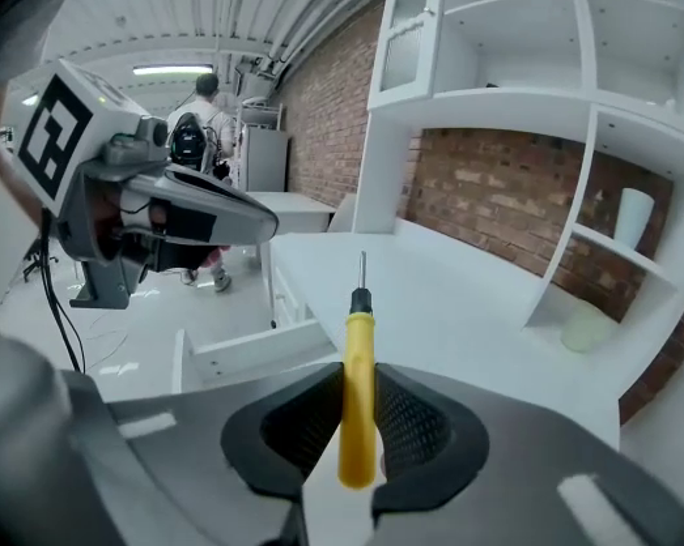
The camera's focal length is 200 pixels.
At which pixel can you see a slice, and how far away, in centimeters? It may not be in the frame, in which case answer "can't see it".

can't see it

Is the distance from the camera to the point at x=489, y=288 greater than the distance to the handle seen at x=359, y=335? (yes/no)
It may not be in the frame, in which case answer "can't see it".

Yes.

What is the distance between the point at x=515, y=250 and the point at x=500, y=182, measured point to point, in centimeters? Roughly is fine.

26 cm.

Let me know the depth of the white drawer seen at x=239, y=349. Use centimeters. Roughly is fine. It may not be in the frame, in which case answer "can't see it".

34 cm.

